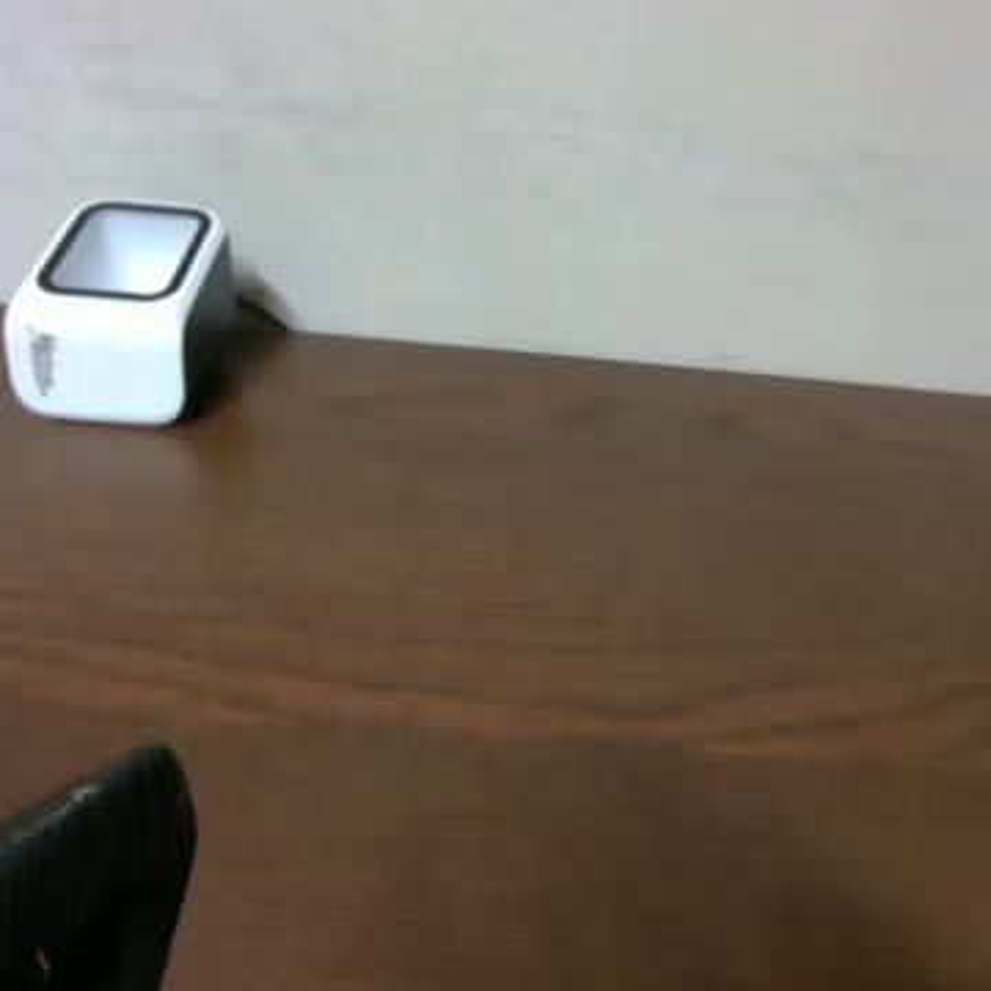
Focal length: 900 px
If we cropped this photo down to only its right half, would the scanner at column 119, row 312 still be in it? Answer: no
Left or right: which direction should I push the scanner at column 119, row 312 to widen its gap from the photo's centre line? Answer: left
